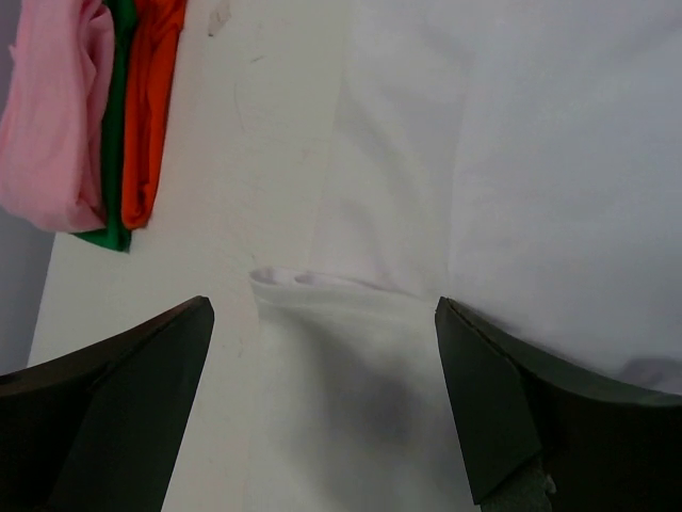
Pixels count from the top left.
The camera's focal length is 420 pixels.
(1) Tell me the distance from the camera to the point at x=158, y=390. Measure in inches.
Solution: 4.2 inches or so.
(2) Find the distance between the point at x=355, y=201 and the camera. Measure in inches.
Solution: It's 8.1 inches away.
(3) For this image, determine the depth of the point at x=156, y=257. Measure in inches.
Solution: The depth is 13.2 inches.
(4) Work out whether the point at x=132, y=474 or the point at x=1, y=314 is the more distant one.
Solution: The point at x=1, y=314 is more distant.
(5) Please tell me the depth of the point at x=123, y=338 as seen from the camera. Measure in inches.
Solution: The point at x=123, y=338 sits about 4.0 inches away.
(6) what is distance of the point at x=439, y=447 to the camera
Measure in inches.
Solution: Around 6.4 inches.
